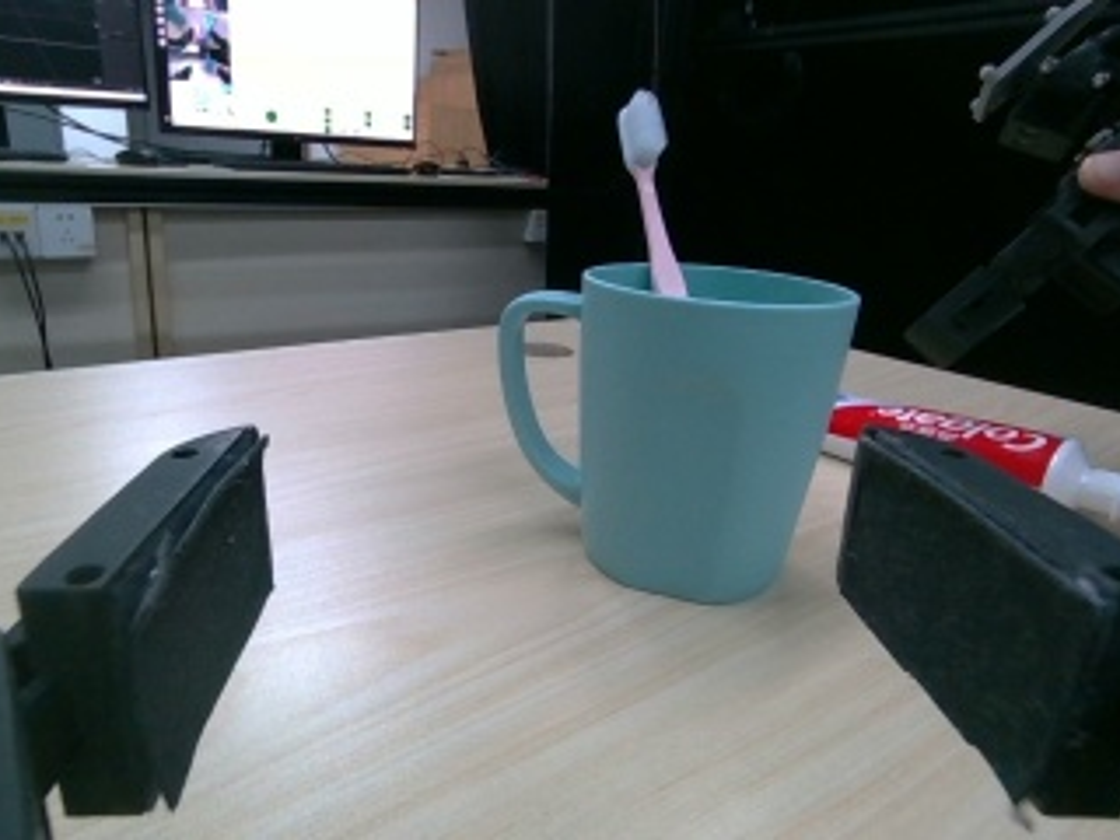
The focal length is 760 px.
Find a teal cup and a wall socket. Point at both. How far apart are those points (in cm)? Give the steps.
Teal cup: at (708, 376), depth ≈ 21.9 cm
Wall socket: at (50, 229), depth ≈ 127.6 cm
Offset in the image plane ≈ 85.1 cm
Depth offset = 127.6 - 21.9 = 105.7 cm
Total distance = √(offset in the image plane² + depth offset²) = √(85.1² + 105.7²) = 135.7 cm
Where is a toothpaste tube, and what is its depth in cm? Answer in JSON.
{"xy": [1037, 456], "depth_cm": 31.1}
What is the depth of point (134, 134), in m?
1.70
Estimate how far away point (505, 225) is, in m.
1.85
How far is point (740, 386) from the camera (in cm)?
21.8
